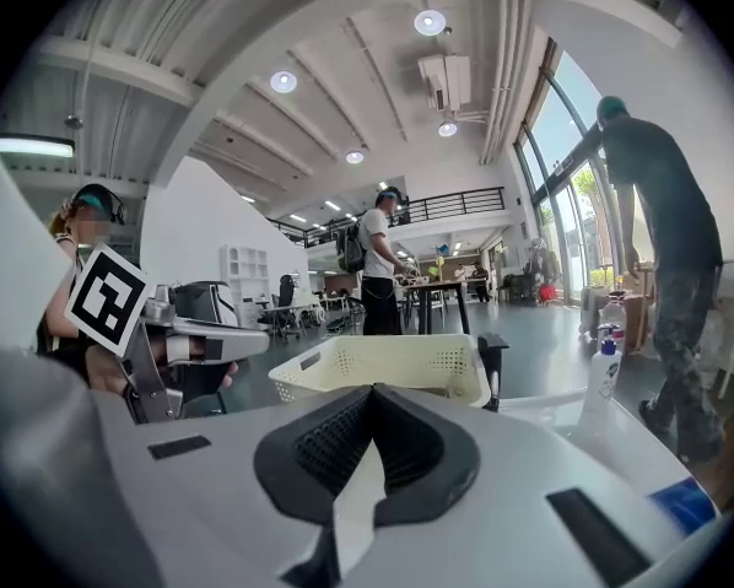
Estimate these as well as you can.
I'd like to know how much farther pixel (x=238, y=244) is than pixel (x=249, y=394) from where the camera is. A rough figure will do. Looks like 2.0 meters.
Need depth of pixel (x=335, y=357) from the camera. A rough figure will do. Approximately 0.5 meters.
Next: pixel (x=399, y=243) or pixel (x=235, y=394), which is closer to the camera? Pixel (x=235, y=394) is nearer.
In terms of depth, which comes first from the camera: pixel (x=285, y=264) or pixel (x=289, y=195)? Pixel (x=285, y=264) is closest.
Please estimate how far pixel (x=335, y=357) lies from pixel (x=235, y=394). A rough figure will do. Approximately 1.5 meters.
